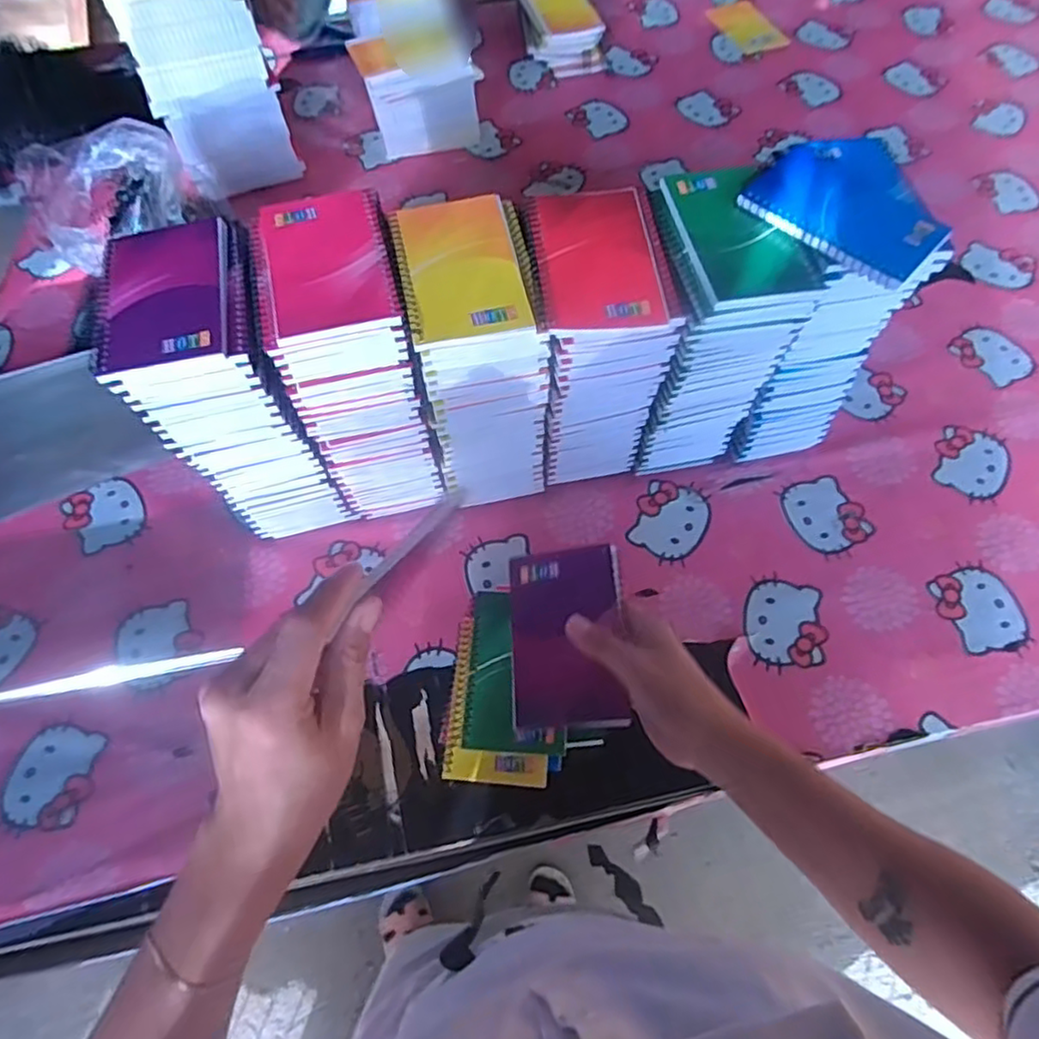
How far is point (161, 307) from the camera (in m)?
0.44
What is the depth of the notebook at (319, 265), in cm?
45.2
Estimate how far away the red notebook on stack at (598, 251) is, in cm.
46.2
